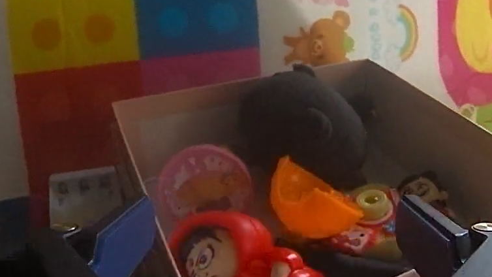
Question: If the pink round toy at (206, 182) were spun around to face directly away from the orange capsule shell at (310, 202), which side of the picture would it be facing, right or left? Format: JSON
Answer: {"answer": "left"}

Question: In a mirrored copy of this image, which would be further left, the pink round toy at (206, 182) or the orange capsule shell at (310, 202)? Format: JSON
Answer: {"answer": "the orange capsule shell"}

